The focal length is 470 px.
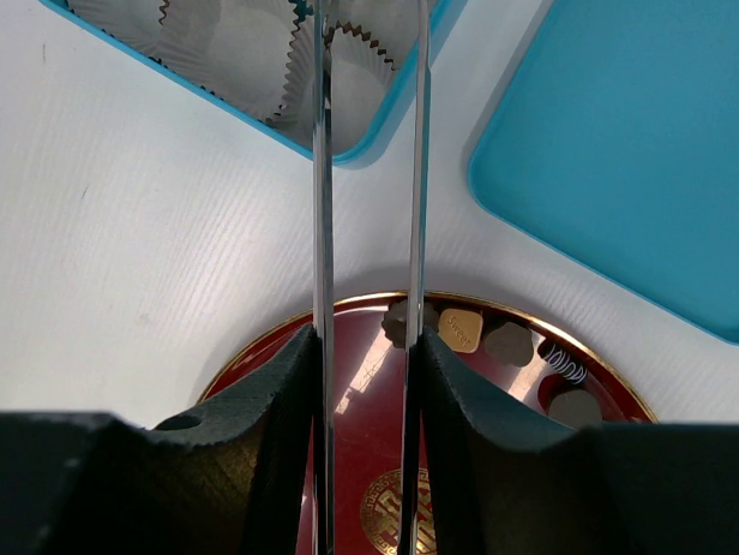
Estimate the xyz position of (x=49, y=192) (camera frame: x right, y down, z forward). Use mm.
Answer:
(-198, -52, 290)

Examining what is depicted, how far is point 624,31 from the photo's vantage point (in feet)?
0.755

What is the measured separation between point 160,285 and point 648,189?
0.933ft

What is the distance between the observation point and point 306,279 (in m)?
0.277

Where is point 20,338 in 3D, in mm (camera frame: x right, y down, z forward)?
(-232, 40, 313)

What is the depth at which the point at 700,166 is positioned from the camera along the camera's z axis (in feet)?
0.775

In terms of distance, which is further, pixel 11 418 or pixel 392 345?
pixel 392 345

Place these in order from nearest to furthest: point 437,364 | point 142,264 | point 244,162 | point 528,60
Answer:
point 437,364, point 528,60, point 244,162, point 142,264

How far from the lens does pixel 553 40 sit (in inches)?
9.26

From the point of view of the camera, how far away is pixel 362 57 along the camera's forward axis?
23.2cm

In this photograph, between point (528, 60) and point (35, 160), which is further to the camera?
point (35, 160)

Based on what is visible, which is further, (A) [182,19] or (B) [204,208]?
(B) [204,208]

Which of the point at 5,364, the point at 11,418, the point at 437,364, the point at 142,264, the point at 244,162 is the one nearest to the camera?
the point at 11,418

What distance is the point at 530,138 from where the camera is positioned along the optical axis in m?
0.245

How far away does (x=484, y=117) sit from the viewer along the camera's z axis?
24.7 cm

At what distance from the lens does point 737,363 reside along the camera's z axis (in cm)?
25.2

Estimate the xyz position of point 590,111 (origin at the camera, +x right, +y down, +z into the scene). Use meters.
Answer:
(0.114, -0.086, 0.239)

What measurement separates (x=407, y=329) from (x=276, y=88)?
14.8 centimetres

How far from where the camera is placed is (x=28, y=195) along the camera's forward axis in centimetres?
29.3

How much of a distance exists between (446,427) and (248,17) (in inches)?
9.76

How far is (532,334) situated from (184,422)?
0.696 feet

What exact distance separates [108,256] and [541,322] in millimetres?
259

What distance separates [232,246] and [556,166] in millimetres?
188
